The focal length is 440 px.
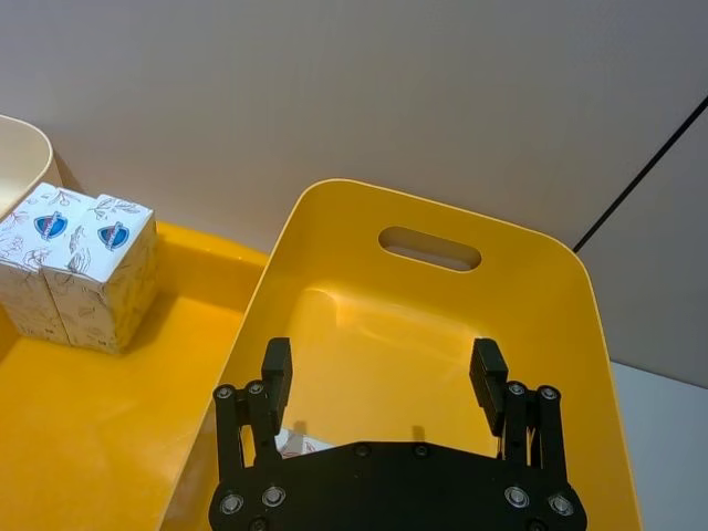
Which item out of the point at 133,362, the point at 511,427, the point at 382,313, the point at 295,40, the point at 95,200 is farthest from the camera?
the point at 382,313

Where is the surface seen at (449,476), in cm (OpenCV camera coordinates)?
(2.4, 5.5, 11.3)

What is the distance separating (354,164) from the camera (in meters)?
0.30

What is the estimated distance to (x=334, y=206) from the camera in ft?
1.03

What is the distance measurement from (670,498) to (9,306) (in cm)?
49.1

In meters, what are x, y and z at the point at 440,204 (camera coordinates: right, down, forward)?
(0.059, -0.043, 0.303)

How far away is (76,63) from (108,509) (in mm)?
282

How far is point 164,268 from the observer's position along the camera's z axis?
0.32m

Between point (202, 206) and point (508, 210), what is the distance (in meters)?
0.24

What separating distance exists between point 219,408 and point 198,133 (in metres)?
0.23

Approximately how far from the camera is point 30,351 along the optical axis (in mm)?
299

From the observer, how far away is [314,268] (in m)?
0.36

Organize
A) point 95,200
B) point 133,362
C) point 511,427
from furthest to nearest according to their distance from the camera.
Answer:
point 133,362 > point 95,200 > point 511,427

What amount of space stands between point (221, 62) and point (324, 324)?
0.677 feet

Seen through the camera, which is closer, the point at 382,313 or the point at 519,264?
the point at 519,264

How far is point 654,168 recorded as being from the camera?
25.2 cm

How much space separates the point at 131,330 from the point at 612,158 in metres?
0.33

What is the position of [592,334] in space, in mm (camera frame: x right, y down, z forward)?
(147, 43, 269)

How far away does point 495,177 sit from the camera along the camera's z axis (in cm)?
28.1

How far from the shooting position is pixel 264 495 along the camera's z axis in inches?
4.31

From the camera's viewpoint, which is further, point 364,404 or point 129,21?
point 364,404

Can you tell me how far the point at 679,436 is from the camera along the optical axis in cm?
36.7

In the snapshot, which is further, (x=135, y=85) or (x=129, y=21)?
(x=135, y=85)
